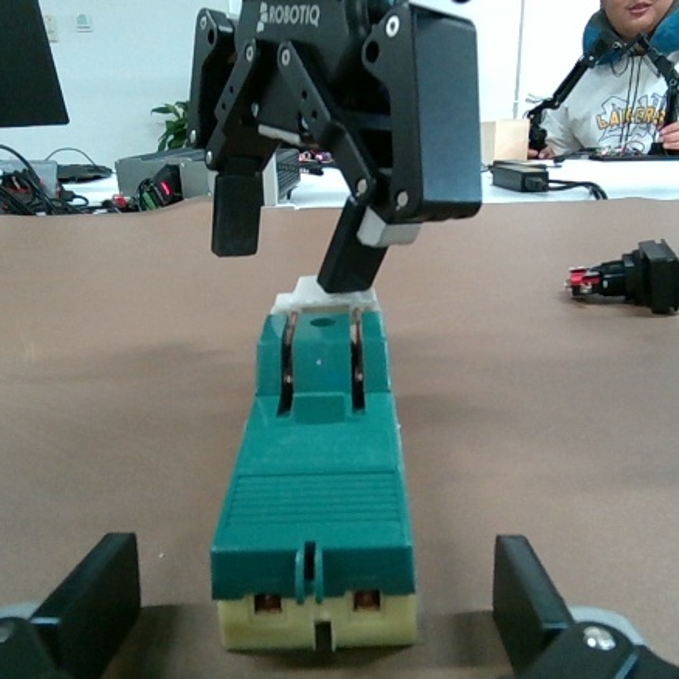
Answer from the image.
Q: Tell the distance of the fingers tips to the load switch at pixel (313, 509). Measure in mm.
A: That's about 36 millimetres.
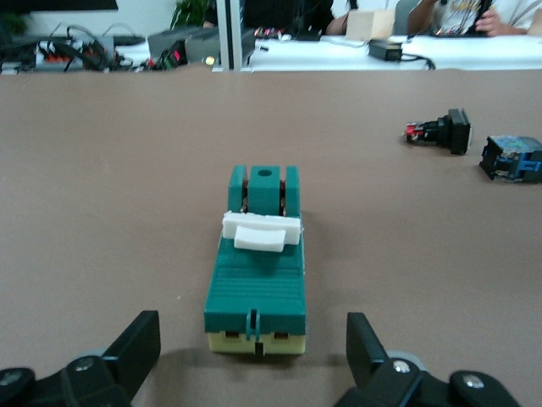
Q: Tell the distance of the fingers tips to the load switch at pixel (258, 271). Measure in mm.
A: That's about 33 millimetres.
